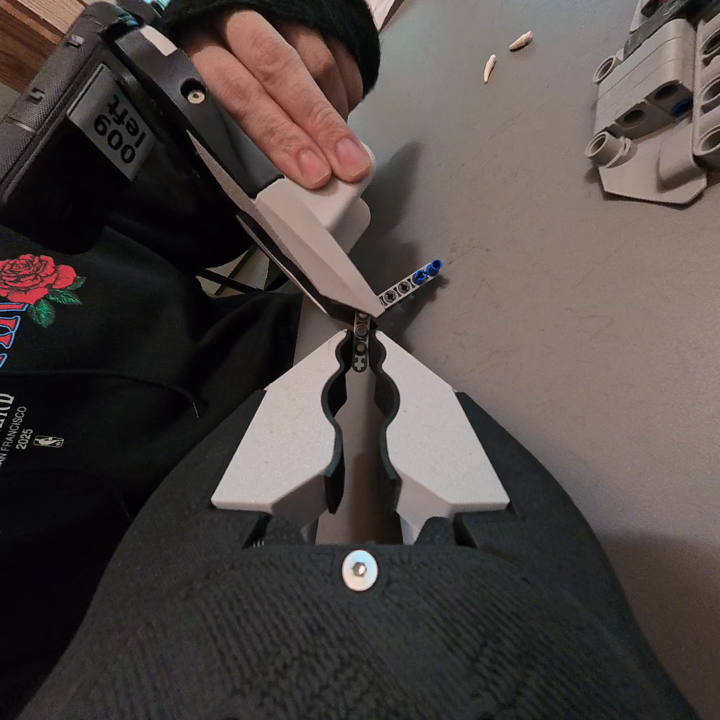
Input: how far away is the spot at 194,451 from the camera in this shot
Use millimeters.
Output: 74 mm
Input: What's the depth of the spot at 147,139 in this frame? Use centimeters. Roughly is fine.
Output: 16 cm
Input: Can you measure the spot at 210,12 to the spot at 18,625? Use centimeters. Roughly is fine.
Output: 35 cm
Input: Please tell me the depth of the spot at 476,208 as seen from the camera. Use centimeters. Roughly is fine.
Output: 15 cm
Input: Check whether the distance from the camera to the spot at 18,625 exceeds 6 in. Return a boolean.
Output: True
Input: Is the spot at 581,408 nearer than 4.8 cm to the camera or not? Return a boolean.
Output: False
